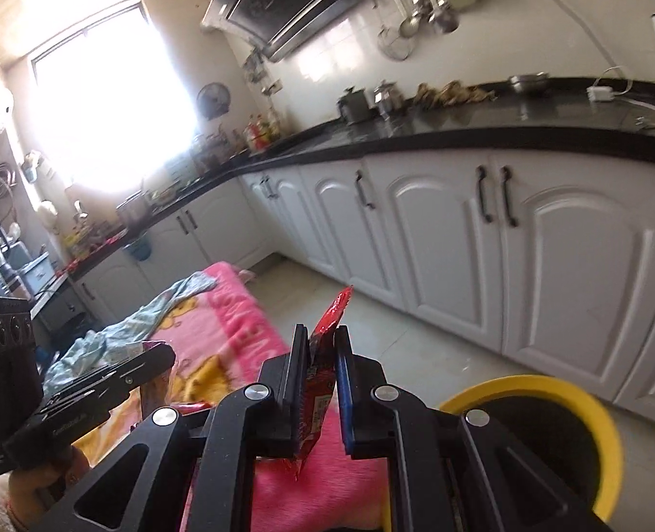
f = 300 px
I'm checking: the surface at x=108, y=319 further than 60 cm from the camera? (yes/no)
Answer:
Yes
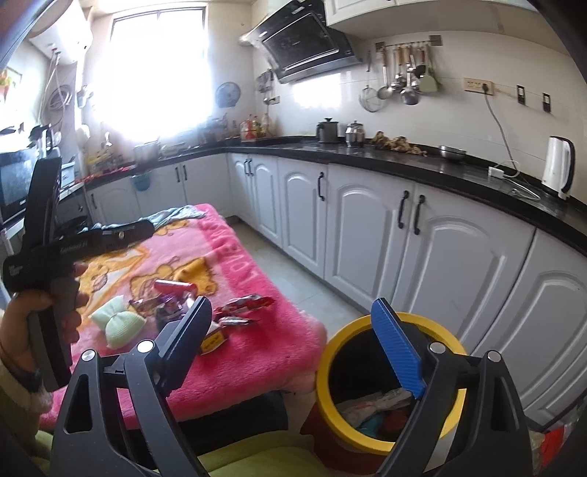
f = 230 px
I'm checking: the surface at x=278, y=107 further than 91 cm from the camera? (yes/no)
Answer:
Yes
